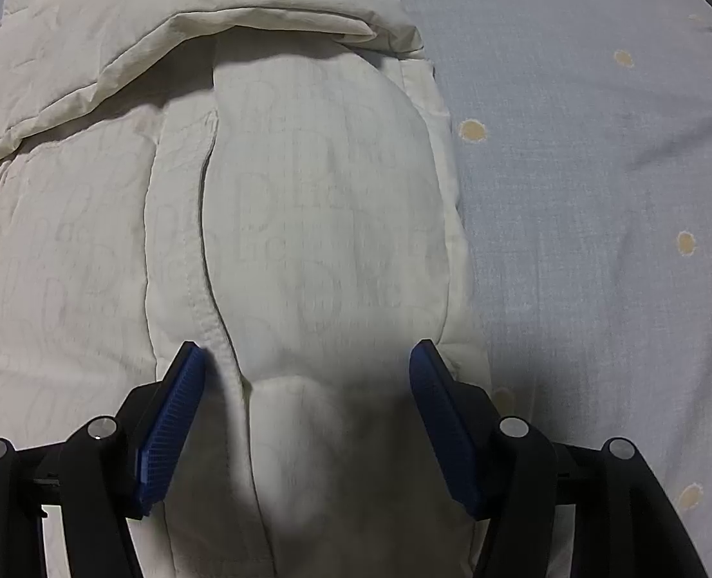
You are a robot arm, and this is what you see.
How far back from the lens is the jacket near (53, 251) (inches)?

5.4 inches.

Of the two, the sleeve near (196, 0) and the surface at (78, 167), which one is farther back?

The surface at (78, 167).

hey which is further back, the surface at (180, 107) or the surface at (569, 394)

The surface at (180, 107).

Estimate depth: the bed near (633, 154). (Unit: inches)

5.6 inches.

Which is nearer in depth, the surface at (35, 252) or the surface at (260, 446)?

The surface at (260, 446).

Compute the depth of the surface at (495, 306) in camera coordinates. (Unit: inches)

5.4 inches.

